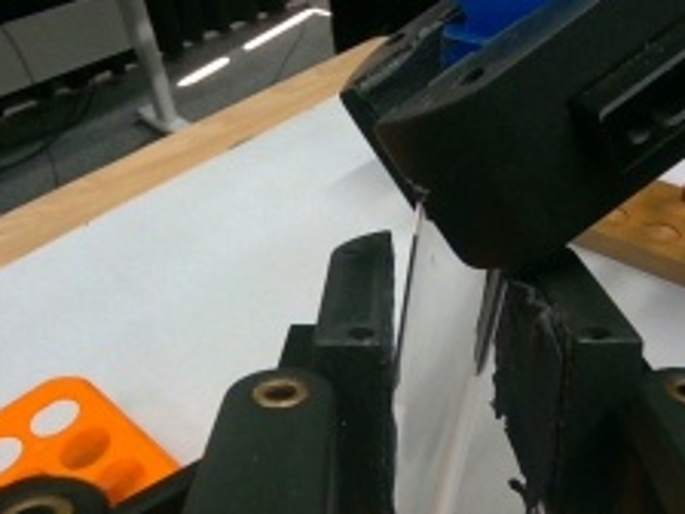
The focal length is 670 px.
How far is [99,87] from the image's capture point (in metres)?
2.245

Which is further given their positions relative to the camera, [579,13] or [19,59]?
[19,59]

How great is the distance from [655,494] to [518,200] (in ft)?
0.110

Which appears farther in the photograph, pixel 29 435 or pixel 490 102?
pixel 29 435

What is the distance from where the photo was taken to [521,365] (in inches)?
3.23

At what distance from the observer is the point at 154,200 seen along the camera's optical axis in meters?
0.458

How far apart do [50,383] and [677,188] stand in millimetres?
344

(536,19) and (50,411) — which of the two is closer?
(536,19)

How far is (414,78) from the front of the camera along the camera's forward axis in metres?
0.088

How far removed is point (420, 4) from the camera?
1418mm

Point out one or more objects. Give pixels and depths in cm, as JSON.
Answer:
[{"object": "tube", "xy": [432, 405], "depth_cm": 8.7}]

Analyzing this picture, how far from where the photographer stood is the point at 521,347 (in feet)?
0.268

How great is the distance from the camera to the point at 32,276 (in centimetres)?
40.4

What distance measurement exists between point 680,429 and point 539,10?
0.156ft

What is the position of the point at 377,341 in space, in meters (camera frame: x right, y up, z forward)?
(0.004, -0.010, 0.075)

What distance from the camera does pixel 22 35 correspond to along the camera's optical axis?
162.6cm

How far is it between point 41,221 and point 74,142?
160.0cm

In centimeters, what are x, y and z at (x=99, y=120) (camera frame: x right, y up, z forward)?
(-72.7, 40.9, 205.6)
